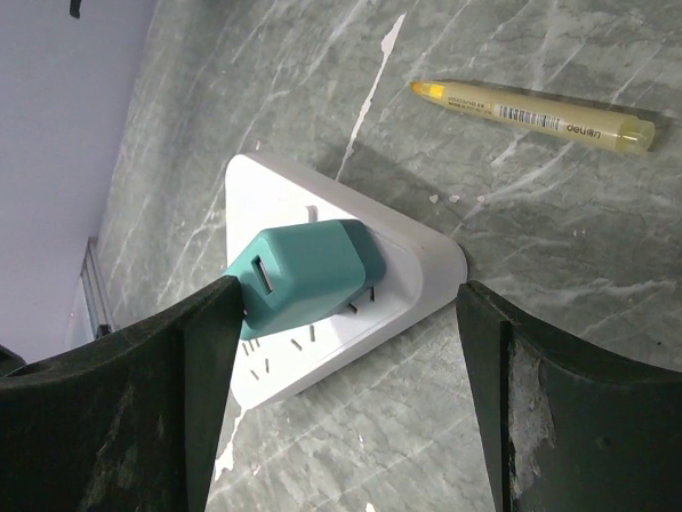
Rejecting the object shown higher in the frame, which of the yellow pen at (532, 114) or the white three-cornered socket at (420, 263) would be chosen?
The white three-cornered socket.
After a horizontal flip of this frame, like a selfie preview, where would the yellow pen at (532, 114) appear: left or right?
Left.
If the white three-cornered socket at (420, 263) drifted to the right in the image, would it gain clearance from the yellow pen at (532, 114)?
No.
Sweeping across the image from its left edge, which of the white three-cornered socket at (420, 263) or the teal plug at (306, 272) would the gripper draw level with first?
The teal plug.
